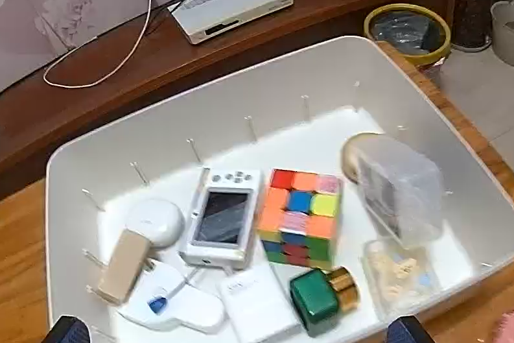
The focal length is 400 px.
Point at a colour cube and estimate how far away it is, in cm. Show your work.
Location: (299, 203)
Edges: (292, 264), (304, 171)
Apparent span = sqrt((304 - 292)^2 + (264 - 171)^2) = 94 px
Actual span ≈ 7.0 cm
Distance from the camera = focal length * actual span / apparent span = 400 * 7.0 / 94 = 29.8 cm
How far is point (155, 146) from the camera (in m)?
0.36
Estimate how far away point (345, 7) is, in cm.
98.2
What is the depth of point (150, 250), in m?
0.35
